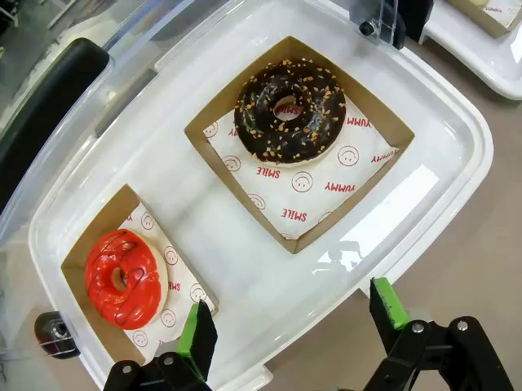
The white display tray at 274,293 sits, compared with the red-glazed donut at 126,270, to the right in the photo.
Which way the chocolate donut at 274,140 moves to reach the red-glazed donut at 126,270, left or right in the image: left.
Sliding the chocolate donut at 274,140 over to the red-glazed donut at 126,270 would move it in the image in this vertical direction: down.
